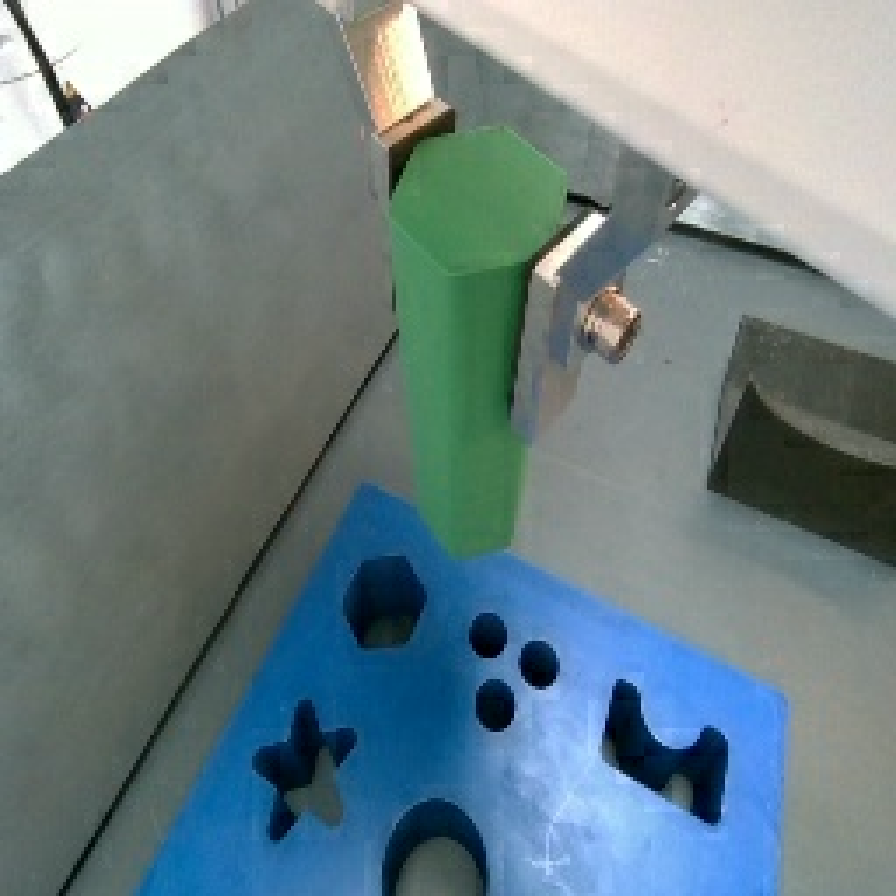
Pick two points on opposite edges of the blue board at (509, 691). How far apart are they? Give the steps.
Real size ≈ 24.5 cm
Edges: (250, 691), (775, 691)
Apparent size = 775 - 250 = 525 px
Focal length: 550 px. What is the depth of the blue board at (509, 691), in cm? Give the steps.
Depth = focal length * real size / apparent size = 550 * 24.5 / 525 = 25.7 cm
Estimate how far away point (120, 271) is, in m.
0.316
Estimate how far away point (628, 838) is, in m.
0.223
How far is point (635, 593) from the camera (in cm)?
33.3
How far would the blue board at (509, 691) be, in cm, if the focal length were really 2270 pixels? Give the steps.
Depth = focal length * real size / apparent size = 2270 * 24.5 / 525 = 105.9 cm
